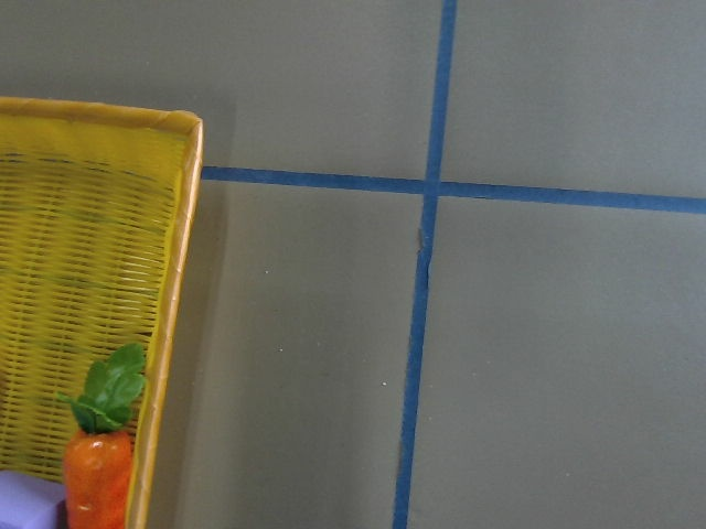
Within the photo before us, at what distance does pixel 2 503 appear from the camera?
0.34m

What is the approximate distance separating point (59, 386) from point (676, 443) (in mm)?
438

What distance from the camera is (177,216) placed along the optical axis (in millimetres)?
313

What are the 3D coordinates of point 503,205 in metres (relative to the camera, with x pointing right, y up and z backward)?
(0.105, 0.040, -0.358)

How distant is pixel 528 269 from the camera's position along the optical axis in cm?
35.5

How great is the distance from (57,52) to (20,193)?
4.49 inches

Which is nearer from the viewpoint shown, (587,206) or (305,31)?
(587,206)

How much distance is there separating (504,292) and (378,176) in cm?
12.1

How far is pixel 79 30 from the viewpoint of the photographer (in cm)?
39.4

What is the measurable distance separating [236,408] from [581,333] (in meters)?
0.25

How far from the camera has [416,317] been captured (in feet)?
1.19

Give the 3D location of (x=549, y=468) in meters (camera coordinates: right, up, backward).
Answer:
(0.134, -0.142, -0.350)

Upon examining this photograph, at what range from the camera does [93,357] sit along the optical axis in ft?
1.23

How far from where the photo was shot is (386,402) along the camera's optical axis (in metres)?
0.36

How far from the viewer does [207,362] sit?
373 mm

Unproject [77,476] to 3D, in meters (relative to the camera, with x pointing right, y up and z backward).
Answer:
(-0.182, -0.141, -0.334)

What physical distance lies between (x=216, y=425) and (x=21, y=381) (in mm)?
151

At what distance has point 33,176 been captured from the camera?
38.2 centimetres

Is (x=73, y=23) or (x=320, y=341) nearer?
(x=320, y=341)

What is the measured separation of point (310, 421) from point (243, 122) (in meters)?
0.22

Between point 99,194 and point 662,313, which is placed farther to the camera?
point 99,194
